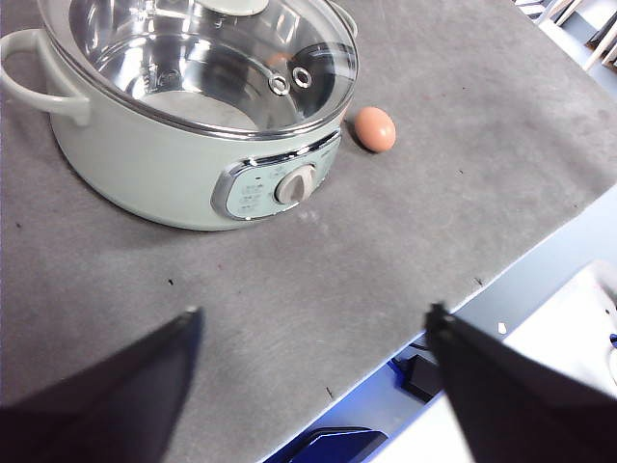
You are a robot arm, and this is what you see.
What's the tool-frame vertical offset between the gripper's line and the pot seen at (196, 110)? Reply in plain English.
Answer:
I'd say 3.0 cm up.
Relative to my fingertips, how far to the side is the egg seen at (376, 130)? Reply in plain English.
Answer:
Estimate: 7.1 cm to the right.
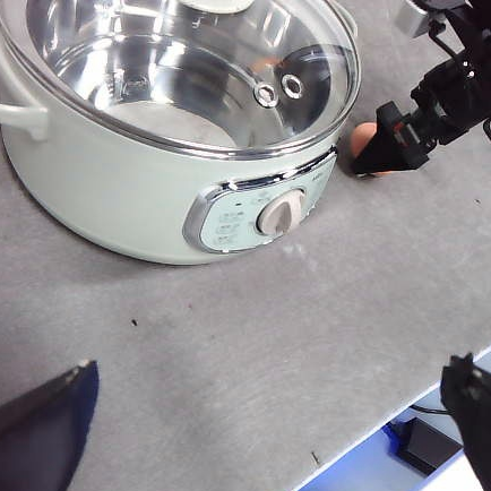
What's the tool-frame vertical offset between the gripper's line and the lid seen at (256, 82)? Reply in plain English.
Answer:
I'd say 7.0 cm up.
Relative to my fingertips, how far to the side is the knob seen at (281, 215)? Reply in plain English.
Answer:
Estimate: 0.5 cm to the right.
